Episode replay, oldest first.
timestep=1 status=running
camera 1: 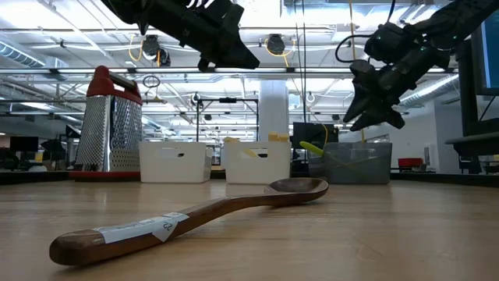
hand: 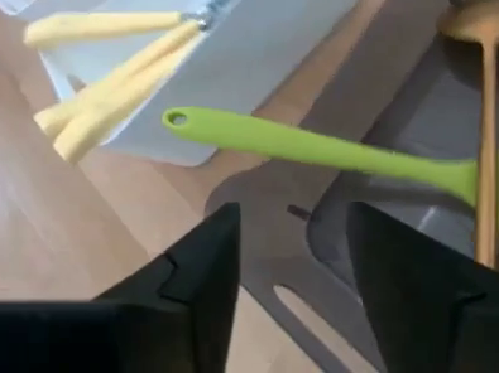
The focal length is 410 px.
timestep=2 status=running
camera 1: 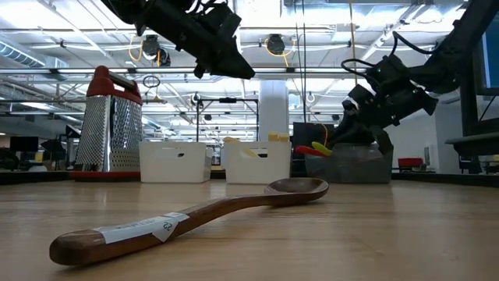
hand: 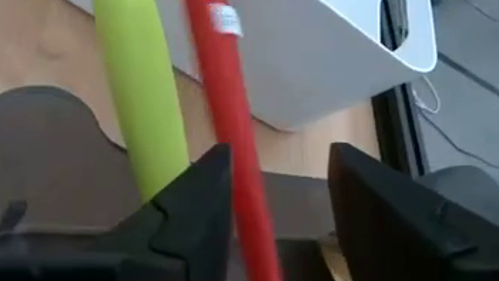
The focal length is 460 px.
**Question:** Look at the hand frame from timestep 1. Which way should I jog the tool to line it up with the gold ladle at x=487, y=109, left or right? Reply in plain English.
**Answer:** Looks like right.

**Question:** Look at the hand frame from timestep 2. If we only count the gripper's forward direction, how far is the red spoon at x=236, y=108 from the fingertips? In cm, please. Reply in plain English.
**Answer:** Estimated 2.5 centimeters.

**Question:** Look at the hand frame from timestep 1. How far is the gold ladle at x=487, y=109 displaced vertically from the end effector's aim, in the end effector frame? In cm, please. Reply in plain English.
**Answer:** You need 1.0 centimeters up.

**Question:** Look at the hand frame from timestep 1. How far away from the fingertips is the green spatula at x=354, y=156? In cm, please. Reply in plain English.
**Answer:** The fingertips are 7.8 centimeters from the green spatula at x=354, y=156.

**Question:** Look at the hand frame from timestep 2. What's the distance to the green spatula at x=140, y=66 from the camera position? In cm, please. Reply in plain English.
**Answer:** About 12.2 centimeters.

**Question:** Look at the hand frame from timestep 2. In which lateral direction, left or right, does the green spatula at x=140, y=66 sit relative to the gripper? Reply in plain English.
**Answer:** The green spatula at x=140, y=66? left.

